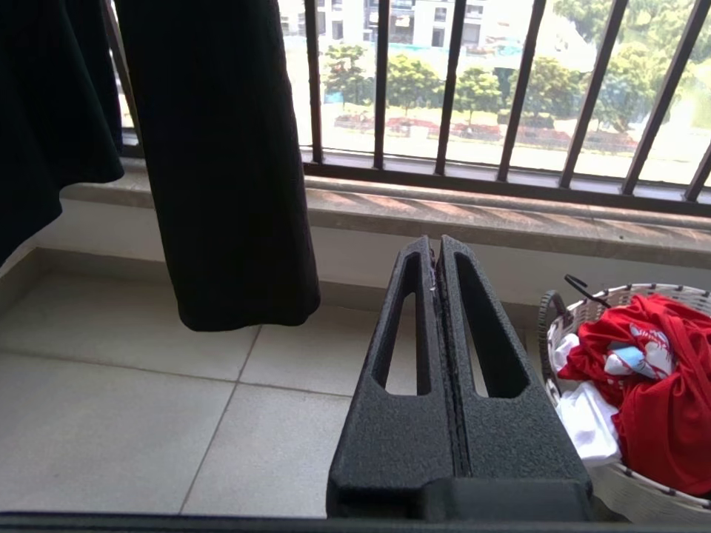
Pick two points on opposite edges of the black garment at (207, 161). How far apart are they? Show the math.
Actual size: about 11.2 cm
Endpoints: (148, 171), (297, 148)
Size in the image = sqrt((297 - 148)^2 + (171 - 148)^2) = 151 px
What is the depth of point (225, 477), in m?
0.82
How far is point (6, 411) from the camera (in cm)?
88.2
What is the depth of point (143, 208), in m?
1.01
